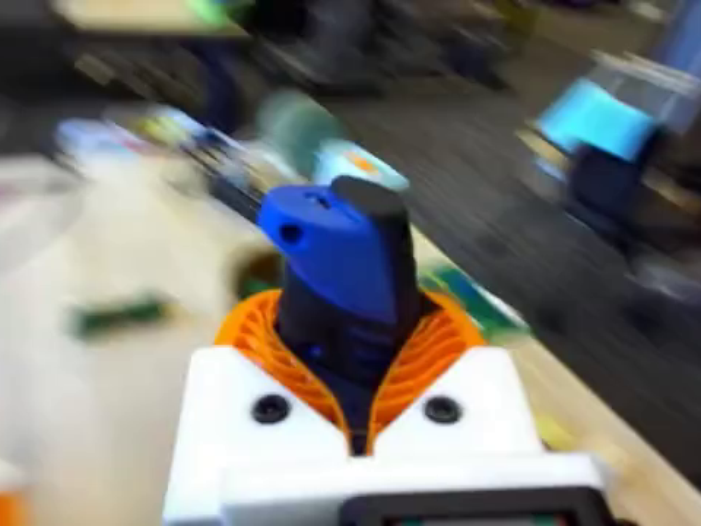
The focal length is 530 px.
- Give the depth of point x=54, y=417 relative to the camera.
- 45.0 cm
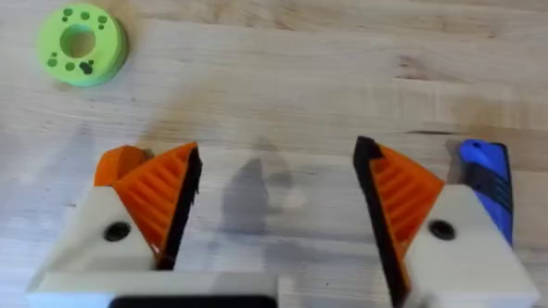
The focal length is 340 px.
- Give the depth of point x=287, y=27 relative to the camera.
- 38.0 cm
